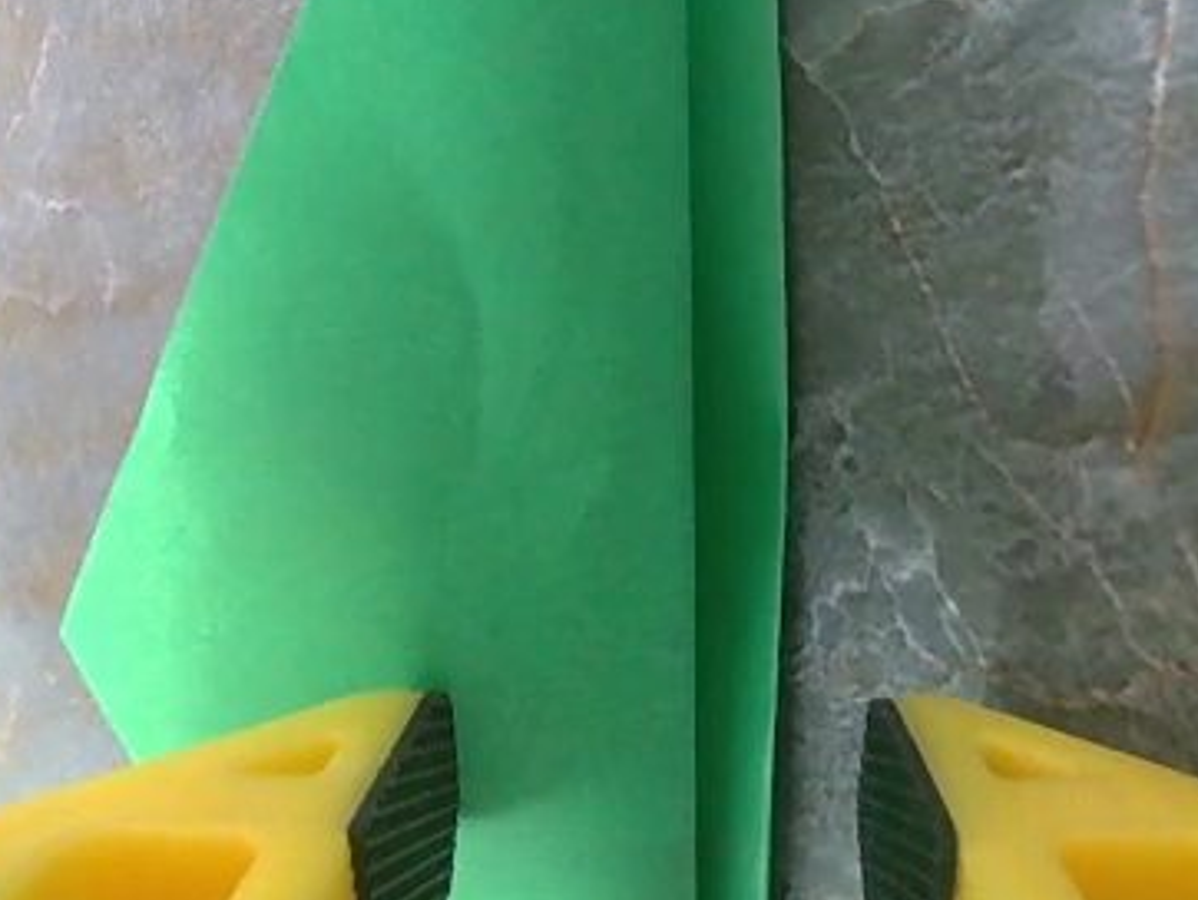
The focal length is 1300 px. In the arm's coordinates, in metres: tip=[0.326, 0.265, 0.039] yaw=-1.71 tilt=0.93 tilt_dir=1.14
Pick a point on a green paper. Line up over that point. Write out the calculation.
Green paper: pixel (425, 464)
Where the gripper would land: (870, 654)
Gap right in the picture ≈ -0.022 m
Gap up in the picture ≈ 0.017 m
Picture right, in the arm's axes = (cos(yaw), sin(yaw)) = (cos(-1.71), sin(-1.71)) = (-0.139, -0.990)
Picture up, in the arm's axes = (-sin(yaw), cos(yaw)) = (0.990, -0.139)
Move = gap right × picture right + gap up × picture up = -0.022 × (-0.139, -0.990) + 0.017 × (0.990, -0.139) = (0.020, 0.019) m
Target = tip + move = (0.326, 0.265) + (0.020, 0.019) = (0.346, 0.284) m
Length of the move = √(0.020² + 0.019²) = 0.028 m
Lined up before moving (within 0.02 m)? 0.028 ≥ 0.02, so no
